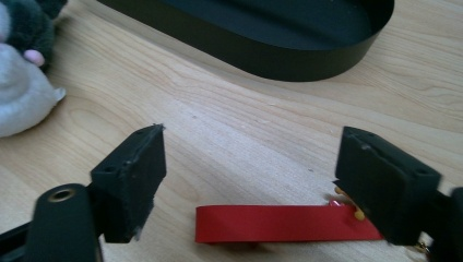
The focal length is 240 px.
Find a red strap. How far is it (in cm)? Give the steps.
Location: (227, 223)
Opposite edges: (288, 206), (288, 240)
Size in the image = 240 - 206 = 34 px
Real size: about 1.5 cm
Depth = focal length * real size / size in the image = 240 * 1.5 / 34 = 10.6 cm
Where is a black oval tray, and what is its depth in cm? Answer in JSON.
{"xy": [292, 40], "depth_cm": 19.2}
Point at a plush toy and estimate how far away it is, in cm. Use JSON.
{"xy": [30, 96], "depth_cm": 12.6}
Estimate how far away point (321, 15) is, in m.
0.210
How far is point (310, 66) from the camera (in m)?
0.158
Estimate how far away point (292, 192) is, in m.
0.132
